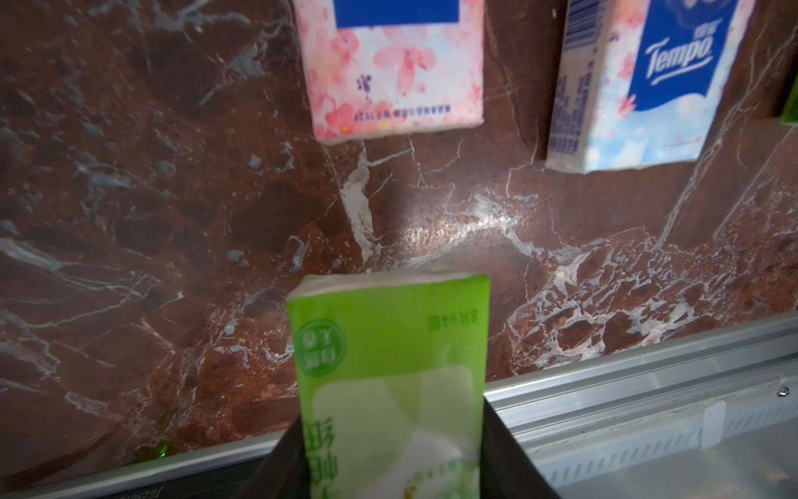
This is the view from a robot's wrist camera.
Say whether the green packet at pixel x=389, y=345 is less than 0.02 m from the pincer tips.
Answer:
No
